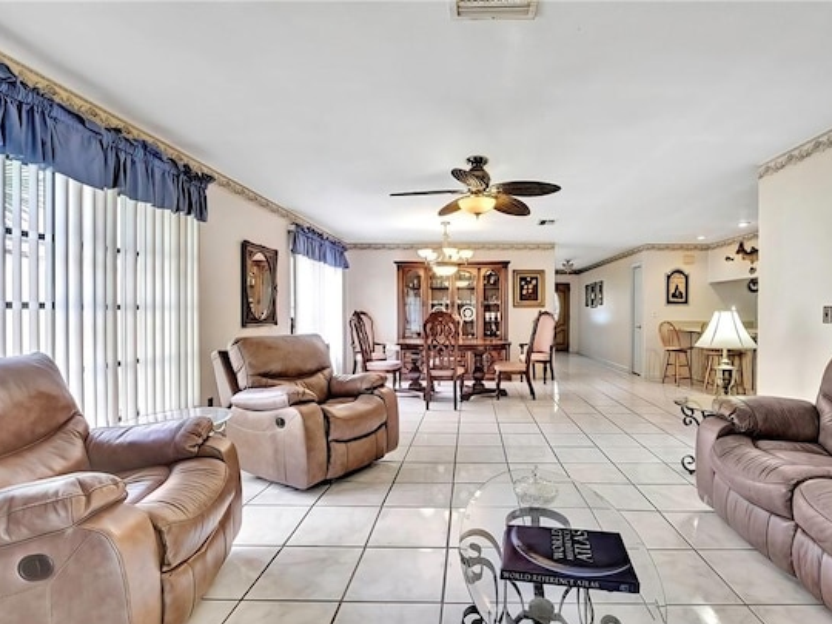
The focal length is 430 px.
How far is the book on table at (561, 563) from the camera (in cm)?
122.2
